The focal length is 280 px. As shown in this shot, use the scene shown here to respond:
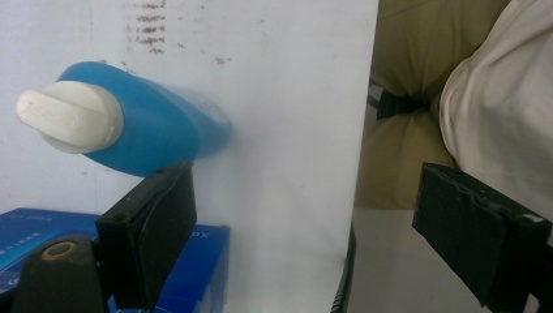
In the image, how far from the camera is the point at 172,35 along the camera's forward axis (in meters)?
0.299

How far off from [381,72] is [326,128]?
249 mm

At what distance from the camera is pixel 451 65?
1.487 feet

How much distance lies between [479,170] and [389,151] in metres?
0.126

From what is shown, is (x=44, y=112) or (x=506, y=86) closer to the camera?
(x=44, y=112)

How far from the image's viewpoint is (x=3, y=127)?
1.018ft

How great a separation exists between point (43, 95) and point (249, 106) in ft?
0.689

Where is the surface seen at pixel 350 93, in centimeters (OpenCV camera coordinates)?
(8.1, -7.1, 31.4)

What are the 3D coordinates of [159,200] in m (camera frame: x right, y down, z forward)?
(-0.031, 0.011, 0.074)

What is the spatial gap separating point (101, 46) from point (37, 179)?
0.168 m

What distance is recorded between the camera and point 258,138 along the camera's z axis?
1.045ft

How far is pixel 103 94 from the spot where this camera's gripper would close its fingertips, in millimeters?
98

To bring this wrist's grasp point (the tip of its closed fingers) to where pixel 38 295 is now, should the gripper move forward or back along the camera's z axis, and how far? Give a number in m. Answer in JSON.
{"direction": "back", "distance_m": 0.063}

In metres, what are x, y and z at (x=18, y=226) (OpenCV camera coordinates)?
(-0.254, 0.068, 0.277)

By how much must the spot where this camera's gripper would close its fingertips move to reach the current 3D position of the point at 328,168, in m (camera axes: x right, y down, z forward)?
(0.049, 0.006, 0.212)

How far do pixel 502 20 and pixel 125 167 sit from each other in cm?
48.9

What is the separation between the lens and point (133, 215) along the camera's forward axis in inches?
2.54

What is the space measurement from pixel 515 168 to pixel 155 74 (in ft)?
1.383

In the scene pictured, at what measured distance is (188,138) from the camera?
6.52 inches

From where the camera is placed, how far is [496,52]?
1.150 feet

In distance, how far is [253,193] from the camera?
1.074ft

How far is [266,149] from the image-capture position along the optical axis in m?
0.321

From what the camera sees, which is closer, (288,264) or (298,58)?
(298,58)

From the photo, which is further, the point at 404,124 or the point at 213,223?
the point at 404,124

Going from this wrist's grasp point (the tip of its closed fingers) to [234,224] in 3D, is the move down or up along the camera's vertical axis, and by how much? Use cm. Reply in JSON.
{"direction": "down", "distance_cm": 7.2}

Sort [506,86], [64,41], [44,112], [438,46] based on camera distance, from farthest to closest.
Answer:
1. [438,46]
2. [506,86]
3. [64,41]
4. [44,112]

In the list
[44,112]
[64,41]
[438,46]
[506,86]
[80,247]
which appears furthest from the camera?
[438,46]
